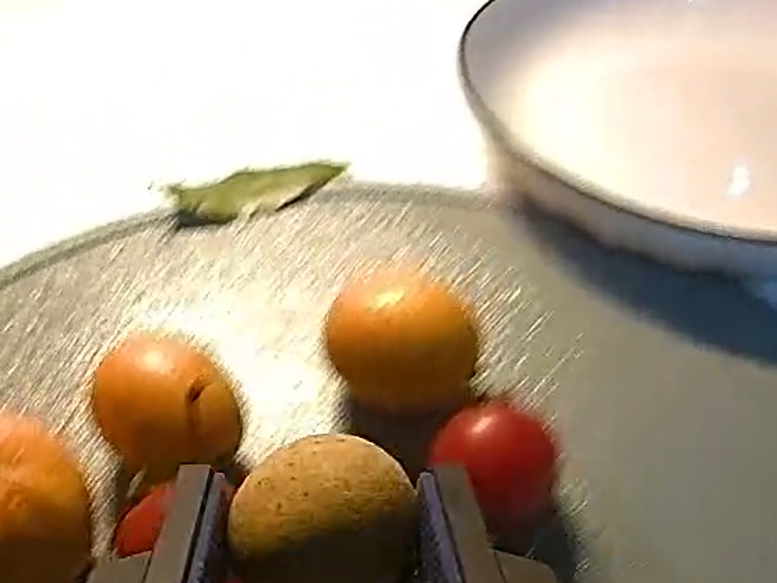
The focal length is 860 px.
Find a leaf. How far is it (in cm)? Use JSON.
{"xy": [257, 191], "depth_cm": 27.4}
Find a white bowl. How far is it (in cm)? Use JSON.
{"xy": [706, 116], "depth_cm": 27.9}
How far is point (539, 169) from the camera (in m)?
0.23
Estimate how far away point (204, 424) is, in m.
0.18
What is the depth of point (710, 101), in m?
0.29
